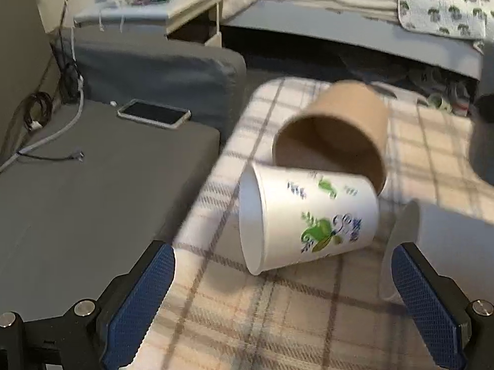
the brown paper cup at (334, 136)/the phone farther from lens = phone
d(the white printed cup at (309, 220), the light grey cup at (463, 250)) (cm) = 9
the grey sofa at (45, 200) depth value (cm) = 44
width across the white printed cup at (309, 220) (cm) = 6
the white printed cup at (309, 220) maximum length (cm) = 10
